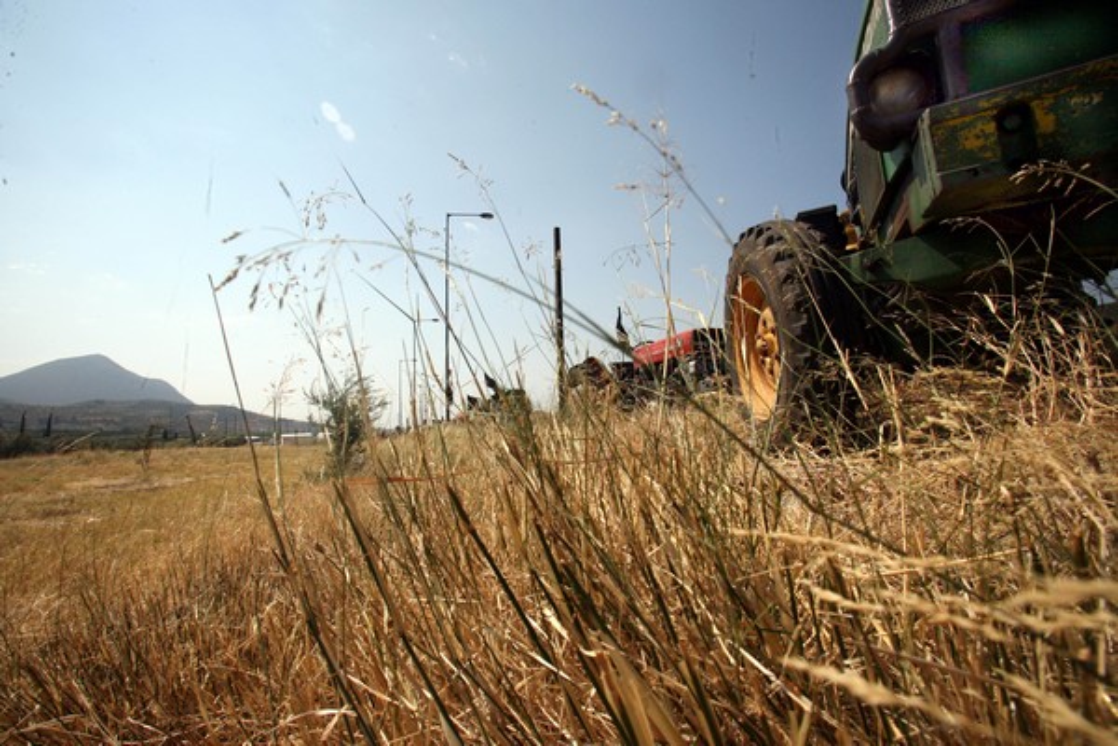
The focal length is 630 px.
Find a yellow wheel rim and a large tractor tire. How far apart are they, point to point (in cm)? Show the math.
Yellow wheel rim: pixel (757, 347), depth ≈ 461.0 cm
Large tractor tire: pixel (779, 321), depth ≈ 376.2 cm
Offset in the image plane ≈ 18.0 cm
Depth offset = 461.0 − 376.2 = 84.8 cm
Distance = √(offset in the image plane² + depth offset²) = √(18.0² + 84.8²) = 86.7 cm
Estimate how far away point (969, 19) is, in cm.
349.7
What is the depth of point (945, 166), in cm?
288.9
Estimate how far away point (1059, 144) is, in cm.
276.1
